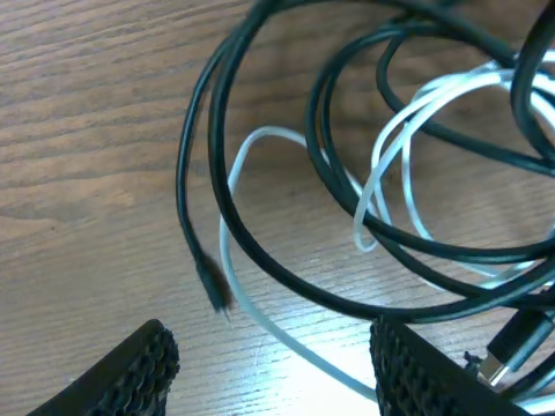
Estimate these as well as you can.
Where along the depth axis is pixel (x=223, y=252), counting from the camera in centimeters? Roughly is fine.
19 cm
How far does pixel (x=143, y=150) lie from the point of view of this shot in centimeters? Roughly is fine.
20 cm
Along the viewing direction, how far away is pixel (x=69, y=317) in centimeters? Roughly is fine.
20 cm
Depth to pixel (x=191, y=298), please. Answer in centimeters. Roughly is fine.
19 cm
I need to know: is pixel (x=409, y=227) over 40 cm from the camera? Yes or no?
No
